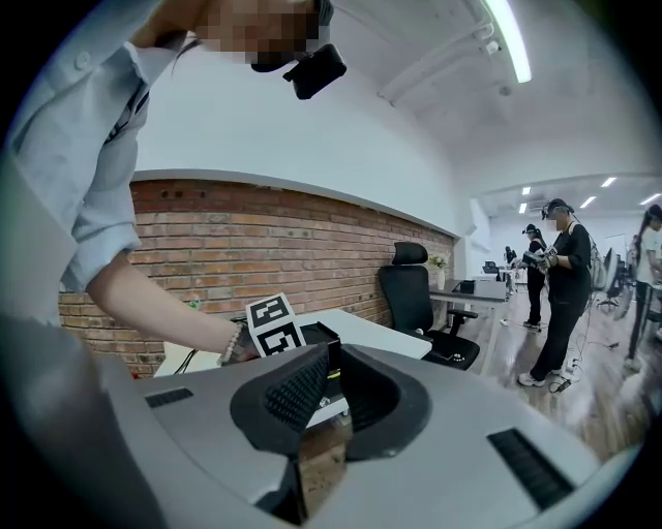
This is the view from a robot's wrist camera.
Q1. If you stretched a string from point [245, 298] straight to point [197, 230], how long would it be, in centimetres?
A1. Straight line: 40.4 centimetres.

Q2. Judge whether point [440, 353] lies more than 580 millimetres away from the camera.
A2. yes

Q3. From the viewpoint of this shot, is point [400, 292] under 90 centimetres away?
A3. no

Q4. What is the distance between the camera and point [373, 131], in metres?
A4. Estimated at 1.092 metres.

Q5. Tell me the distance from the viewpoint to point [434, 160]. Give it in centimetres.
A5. Around 181.1 centimetres.

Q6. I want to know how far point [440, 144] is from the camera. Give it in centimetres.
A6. Roughly 215.1 centimetres from the viewpoint.

